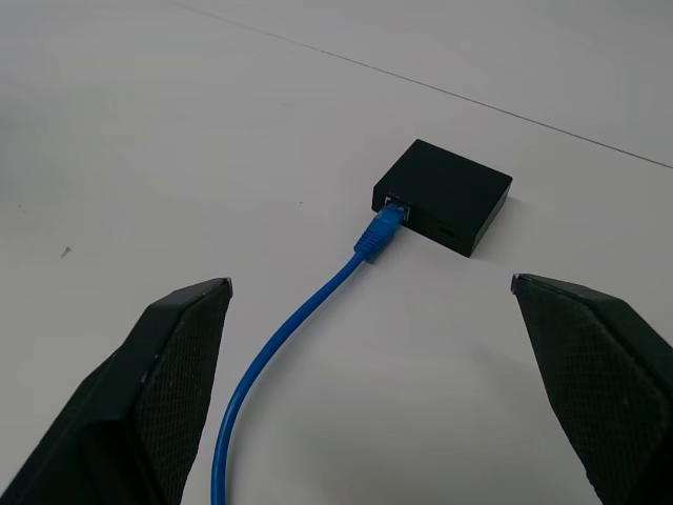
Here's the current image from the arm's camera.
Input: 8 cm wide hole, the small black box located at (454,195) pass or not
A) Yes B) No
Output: A)
